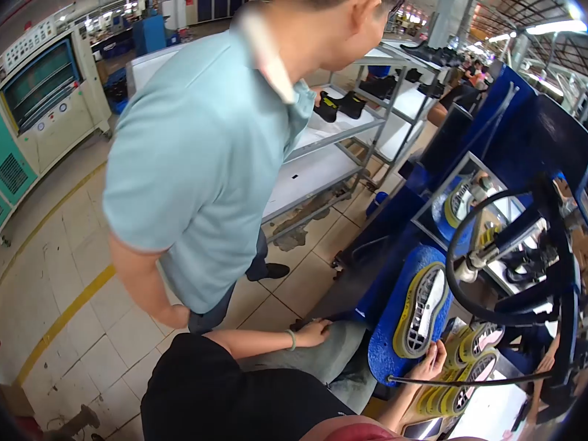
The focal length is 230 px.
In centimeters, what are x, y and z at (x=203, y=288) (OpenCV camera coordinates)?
(-20.1, 15.3, 45.9)

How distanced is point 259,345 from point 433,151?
823 mm

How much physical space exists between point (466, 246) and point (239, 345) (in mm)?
832

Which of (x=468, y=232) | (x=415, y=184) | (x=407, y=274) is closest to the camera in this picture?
(x=407, y=274)

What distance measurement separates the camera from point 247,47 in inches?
6.84

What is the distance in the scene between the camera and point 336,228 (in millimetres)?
1614

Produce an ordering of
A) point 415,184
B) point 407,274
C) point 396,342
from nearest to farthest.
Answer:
1. point 396,342
2. point 407,274
3. point 415,184

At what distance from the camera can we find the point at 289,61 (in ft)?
0.784

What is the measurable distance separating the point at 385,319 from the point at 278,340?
0.255 m

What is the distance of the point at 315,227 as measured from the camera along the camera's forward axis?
1.594 m

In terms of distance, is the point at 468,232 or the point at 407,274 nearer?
the point at 407,274

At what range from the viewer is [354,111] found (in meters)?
1.067

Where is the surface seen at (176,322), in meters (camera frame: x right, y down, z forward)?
(-0.295, 0.264, 0.475)

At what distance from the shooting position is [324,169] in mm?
1422

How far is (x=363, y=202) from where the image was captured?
1.770 meters

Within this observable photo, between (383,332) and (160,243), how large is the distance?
0.489 meters

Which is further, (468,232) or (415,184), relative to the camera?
(415,184)

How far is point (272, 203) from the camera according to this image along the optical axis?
3.867ft

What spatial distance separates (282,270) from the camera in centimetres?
137.6

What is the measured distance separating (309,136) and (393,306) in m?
0.769

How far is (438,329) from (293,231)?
46.56 inches

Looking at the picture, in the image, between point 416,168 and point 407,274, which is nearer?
point 407,274

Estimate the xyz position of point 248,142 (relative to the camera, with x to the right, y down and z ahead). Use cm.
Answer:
(-4.2, -7.2, 19.6)
